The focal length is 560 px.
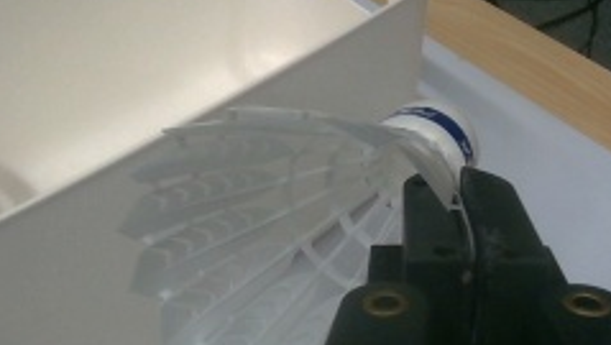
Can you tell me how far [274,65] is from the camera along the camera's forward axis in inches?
16.74

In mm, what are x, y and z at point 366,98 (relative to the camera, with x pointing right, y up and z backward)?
(30, 35, -263)

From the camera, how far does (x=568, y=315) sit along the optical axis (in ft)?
0.21

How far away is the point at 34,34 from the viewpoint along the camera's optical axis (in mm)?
343

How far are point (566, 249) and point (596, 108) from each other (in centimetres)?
15.3

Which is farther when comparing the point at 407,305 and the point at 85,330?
the point at 85,330

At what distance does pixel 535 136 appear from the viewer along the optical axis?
14.53 inches

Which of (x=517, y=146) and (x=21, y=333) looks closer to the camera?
(x=21, y=333)

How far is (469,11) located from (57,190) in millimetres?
412

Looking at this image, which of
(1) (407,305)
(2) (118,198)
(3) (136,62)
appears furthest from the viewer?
(3) (136,62)

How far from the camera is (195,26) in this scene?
40.2cm

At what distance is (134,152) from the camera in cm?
19.3

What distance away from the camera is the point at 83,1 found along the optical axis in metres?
0.35

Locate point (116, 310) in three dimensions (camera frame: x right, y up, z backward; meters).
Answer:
(-0.077, -0.058, -0.247)

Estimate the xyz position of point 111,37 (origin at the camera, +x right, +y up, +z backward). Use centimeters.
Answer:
(-11.8, 8.4, -37.1)

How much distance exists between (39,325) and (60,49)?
19.0cm

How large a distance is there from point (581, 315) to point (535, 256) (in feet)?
0.04

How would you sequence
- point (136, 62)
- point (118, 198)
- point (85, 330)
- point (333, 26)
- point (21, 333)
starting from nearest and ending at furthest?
point (118, 198), point (21, 333), point (85, 330), point (333, 26), point (136, 62)

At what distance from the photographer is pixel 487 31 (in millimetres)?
476

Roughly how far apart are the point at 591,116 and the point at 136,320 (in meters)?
0.34

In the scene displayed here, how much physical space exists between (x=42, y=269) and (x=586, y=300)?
0.611ft

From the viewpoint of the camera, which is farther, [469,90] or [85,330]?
[469,90]

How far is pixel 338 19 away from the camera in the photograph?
1.170 feet
